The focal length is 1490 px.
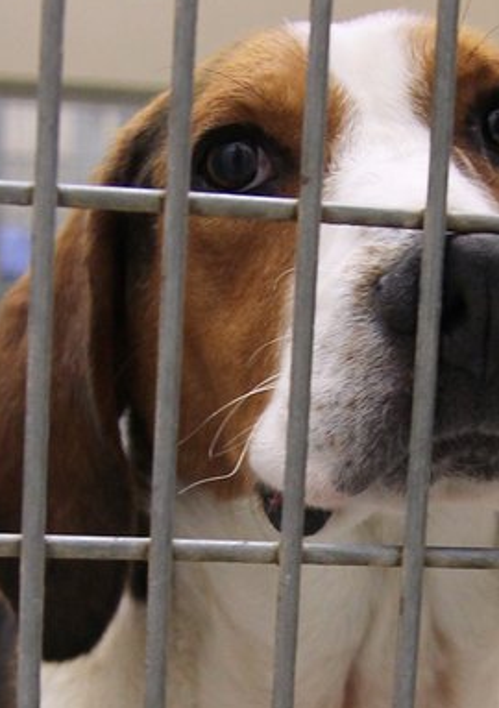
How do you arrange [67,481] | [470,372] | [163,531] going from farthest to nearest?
[67,481], [470,372], [163,531]

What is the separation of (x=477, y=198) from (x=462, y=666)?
0.36m

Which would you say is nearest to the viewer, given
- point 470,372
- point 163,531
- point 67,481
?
point 163,531

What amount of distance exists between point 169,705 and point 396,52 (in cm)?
51

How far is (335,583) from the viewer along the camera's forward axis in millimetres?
1116

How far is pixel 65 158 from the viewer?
3.10 meters

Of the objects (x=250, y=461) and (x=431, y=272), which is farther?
(x=250, y=461)

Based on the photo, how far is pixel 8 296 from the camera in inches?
48.9

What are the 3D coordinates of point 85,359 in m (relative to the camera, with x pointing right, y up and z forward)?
(-0.12, 0.00, 1.10)

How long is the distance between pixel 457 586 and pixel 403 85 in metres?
0.37

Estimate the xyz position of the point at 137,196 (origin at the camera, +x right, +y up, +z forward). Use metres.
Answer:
(-0.05, 0.07, 0.66)

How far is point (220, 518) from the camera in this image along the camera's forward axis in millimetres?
1118

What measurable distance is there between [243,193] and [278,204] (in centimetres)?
45

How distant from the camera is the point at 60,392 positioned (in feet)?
3.58

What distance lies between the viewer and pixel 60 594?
3.48ft

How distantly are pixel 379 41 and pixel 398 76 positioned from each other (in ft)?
0.14

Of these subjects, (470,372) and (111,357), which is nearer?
(470,372)

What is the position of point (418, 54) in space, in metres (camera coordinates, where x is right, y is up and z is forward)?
(0.12, 0.22, 1.13)

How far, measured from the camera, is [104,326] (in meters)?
1.14

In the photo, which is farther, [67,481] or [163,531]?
[67,481]

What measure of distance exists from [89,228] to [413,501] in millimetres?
509

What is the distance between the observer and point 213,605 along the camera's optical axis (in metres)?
1.08

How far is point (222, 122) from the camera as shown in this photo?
1.12 m
